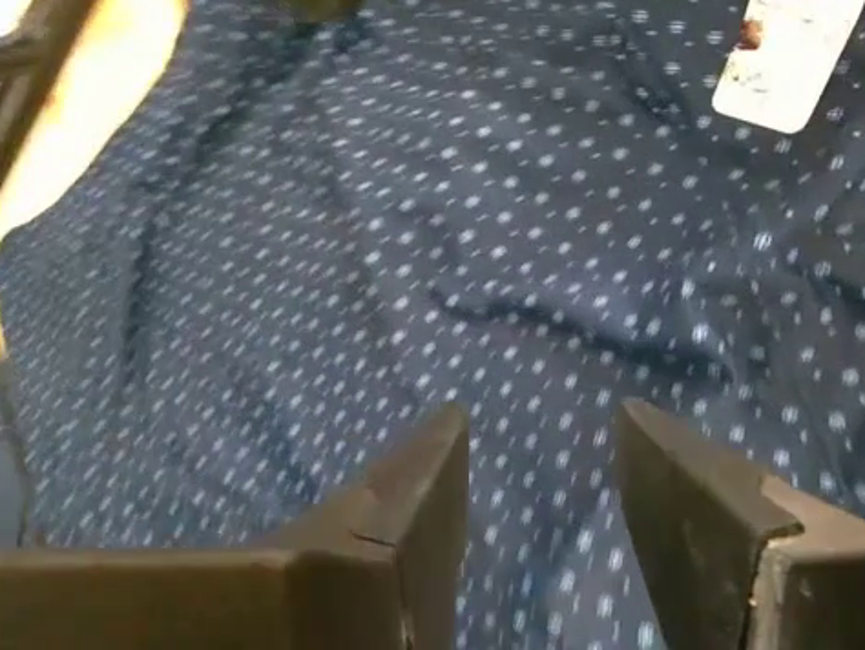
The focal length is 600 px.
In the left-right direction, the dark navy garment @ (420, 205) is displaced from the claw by 0.045 metres left.
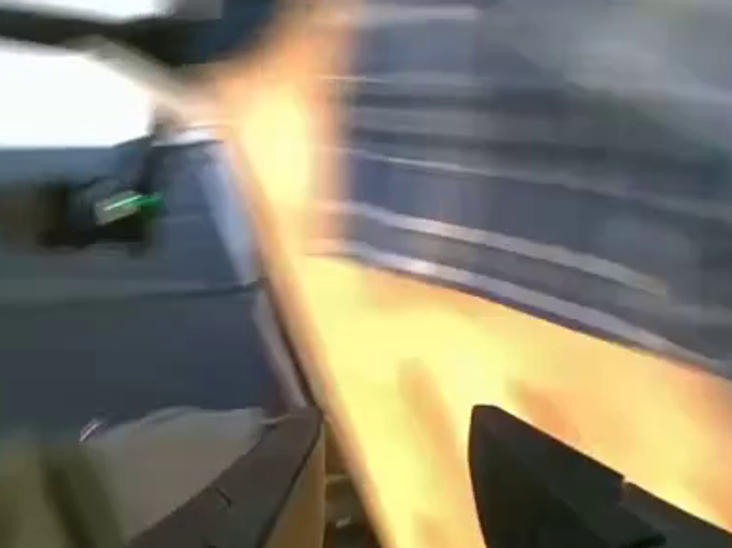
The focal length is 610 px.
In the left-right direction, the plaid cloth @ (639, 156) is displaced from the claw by 0.081 metres right.
